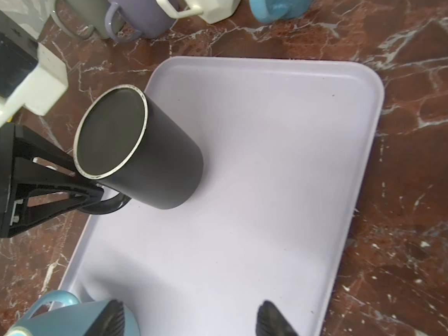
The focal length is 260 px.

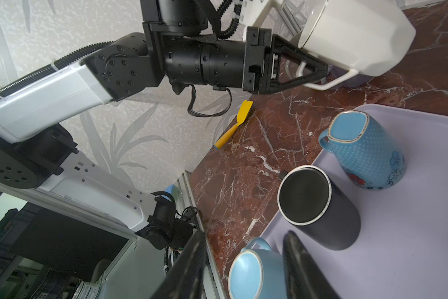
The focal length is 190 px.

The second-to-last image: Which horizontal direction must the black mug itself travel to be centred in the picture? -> Right
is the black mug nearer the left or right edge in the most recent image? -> Right
